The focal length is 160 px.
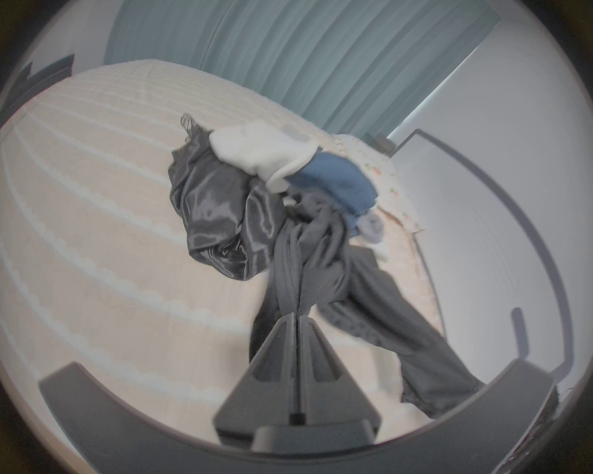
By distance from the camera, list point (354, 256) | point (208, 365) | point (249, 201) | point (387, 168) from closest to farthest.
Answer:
point (208, 365), point (249, 201), point (354, 256), point (387, 168)

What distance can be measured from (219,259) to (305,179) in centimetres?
18.3

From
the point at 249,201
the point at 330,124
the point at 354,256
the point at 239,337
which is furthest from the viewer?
the point at 330,124

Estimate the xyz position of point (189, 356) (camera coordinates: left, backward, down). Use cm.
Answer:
(10.2, -11.3, 11.5)

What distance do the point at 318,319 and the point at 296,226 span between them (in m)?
0.128

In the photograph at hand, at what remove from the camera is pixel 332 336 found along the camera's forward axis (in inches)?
7.90

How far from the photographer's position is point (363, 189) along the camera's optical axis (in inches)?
11.39

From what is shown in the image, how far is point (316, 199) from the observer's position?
221mm

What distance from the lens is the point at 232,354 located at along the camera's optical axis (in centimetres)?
13.5

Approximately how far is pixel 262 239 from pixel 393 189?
2.064 ft

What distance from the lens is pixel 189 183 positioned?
0.583 feet

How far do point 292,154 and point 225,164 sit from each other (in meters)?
0.101

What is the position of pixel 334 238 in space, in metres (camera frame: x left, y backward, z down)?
(-0.051, -0.211, 0.002)

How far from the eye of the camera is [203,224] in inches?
6.53

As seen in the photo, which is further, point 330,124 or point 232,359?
point 330,124

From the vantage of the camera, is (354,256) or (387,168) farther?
(387,168)

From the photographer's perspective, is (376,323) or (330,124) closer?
(376,323)

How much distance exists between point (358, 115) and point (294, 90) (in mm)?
570

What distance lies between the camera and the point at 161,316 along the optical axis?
118 mm

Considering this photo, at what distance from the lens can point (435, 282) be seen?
46.3cm

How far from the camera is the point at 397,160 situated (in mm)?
915

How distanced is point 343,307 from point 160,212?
27.8 cm

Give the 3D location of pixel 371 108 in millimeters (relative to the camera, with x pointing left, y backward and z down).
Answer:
(-638, -1050, -1084)
